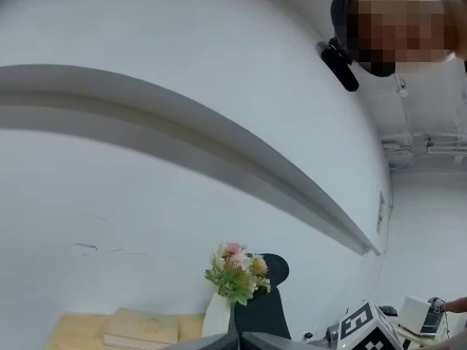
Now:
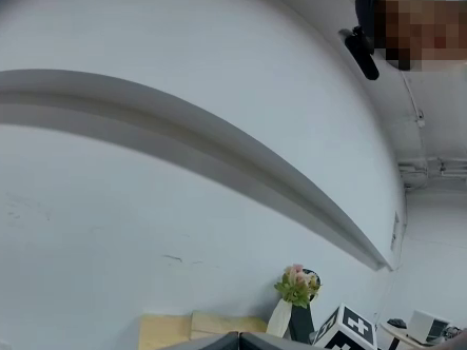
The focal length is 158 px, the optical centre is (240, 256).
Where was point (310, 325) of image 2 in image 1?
[279, 321]
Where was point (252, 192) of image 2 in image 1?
[186, 159]
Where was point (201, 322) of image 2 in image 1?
[121, 322]
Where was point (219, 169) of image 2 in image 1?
[141, 135]
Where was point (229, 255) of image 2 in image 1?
[158, 239]
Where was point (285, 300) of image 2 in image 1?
[219, 294]
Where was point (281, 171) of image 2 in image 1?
[221, 129]
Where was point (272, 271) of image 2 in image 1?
hidden
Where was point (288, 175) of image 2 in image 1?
[230, 134]
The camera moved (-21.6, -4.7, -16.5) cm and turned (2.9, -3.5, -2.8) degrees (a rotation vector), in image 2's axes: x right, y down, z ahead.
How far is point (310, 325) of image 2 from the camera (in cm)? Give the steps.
In image 1: (279, 321)
Lens distortion: too large to triangulate
Depth by eye ≈ 94.3 cm
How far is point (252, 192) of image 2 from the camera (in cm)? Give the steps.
In image 1: (186, 159)
Lens distortion: too large to triangulate
Depth by eye ≈ 73.9 cm
